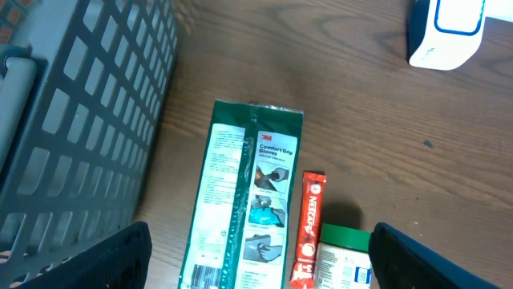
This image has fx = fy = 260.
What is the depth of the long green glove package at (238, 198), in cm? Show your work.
Physical size ≈ 13.0 cm
Edge pixels: (197, 194), (289, 204)
Size in pixels = √((289 − 197)² + (204 − 194)²) = 93 px
Depth = focal length × physical size / size in pixels = 260 × 13.0 / 93 = 36.3 cm
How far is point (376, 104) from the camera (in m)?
0.423
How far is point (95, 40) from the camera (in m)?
0.175
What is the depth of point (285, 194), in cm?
37.5
